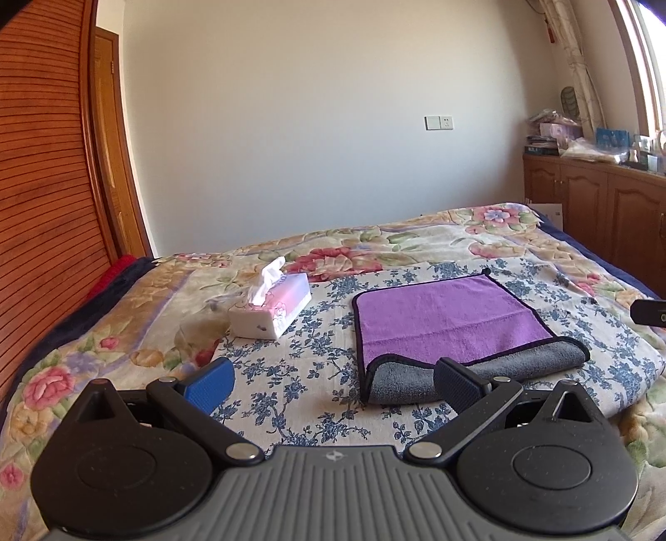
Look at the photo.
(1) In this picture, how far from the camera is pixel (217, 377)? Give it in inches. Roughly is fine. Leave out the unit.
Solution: 5
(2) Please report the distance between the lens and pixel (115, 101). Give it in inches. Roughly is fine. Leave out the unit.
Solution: 53
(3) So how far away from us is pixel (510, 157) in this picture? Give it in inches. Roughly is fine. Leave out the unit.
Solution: 65
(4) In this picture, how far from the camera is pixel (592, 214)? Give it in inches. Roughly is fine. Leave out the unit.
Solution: 44
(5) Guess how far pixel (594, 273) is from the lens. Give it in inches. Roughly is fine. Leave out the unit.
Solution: 22
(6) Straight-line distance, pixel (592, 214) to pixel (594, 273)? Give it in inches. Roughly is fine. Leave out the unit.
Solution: 36
